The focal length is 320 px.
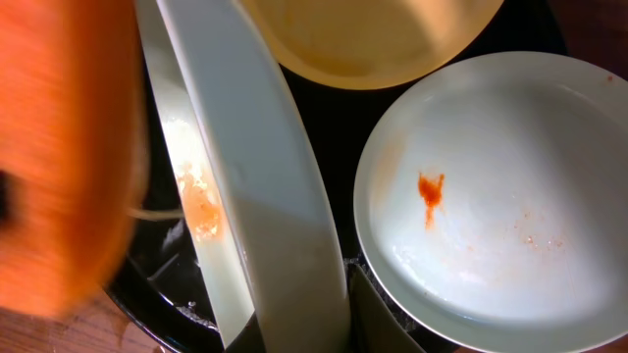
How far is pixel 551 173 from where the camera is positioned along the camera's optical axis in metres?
0.204

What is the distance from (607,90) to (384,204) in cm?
14.5

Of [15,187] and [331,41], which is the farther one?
[331,41]

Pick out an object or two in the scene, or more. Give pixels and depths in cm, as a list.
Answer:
- pale yellow plate [363, 39]: 22.0 cm

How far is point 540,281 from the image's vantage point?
20.3 cm

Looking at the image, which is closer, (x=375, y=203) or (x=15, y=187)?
(x=15, y=187)

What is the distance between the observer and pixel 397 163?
222 millimetres

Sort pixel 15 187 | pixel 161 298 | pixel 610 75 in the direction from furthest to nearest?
pixel 161 298 > pixel 610 75 > pixel 15 187

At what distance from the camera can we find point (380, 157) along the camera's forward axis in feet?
0.721

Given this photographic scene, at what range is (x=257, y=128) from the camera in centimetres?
7.0

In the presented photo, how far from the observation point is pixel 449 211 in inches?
8.63

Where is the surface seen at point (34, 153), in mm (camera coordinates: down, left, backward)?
(-5, 60, -68)

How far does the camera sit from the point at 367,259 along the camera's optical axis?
21.9 cm

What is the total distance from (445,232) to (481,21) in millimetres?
137

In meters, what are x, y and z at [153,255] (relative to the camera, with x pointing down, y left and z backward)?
(0.062, 0.122, -0.245)

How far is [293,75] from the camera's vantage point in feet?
0.752

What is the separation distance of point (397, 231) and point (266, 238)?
0.175m

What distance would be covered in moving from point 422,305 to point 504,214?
83 mm
